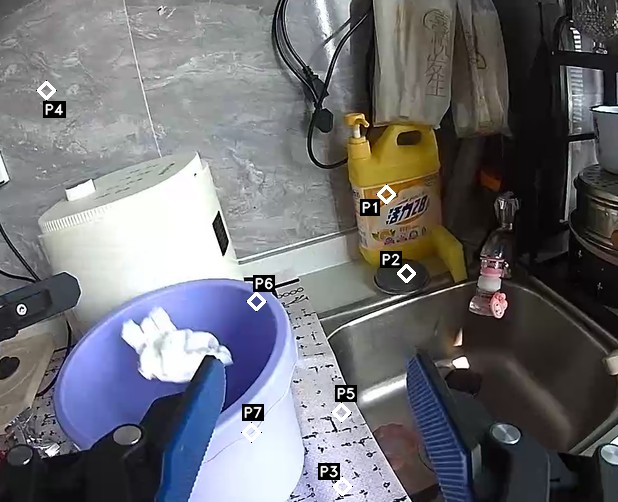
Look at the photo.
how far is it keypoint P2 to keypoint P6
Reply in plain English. Going straight from keypoint P2 to keypoint P6 covers 0.327 m.
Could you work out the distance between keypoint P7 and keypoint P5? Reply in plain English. The distance from keypoint P7 to keypoint P5 is 0.207 m.
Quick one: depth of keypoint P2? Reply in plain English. From the viewpoint of this photo, keypoint P2 is 0.581 m away.
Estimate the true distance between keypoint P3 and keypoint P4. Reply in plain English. The 3D distance between keypoint P3 and keypoint P4 comes to 0.636 m.
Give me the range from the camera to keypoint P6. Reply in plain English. Keypoint P6 appears at a camera distance of 0.317 m.
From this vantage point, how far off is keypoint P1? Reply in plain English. Seen from the camera, keypoint P1 lies at a depth of 0.564 m.
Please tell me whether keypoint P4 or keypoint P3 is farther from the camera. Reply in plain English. Looking at keypoint P4 and keypoint P3, the one further back is keypoint P4.
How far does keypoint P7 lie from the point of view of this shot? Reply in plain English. The photo places keypoint P7 at a depth of 0.212 m.
